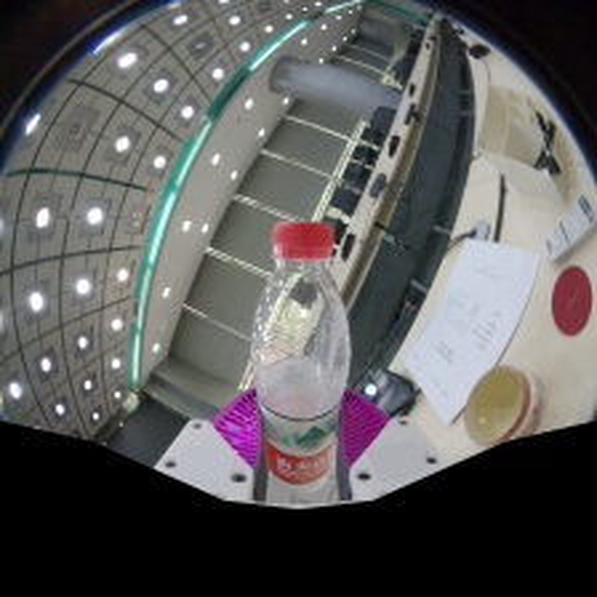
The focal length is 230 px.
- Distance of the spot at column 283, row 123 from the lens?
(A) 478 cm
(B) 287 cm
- (A) 478 cm
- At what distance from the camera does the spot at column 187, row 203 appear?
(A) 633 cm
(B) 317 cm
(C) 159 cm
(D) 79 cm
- (B) 317 cm
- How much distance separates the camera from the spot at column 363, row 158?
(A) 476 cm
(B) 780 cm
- (A) 476 cm
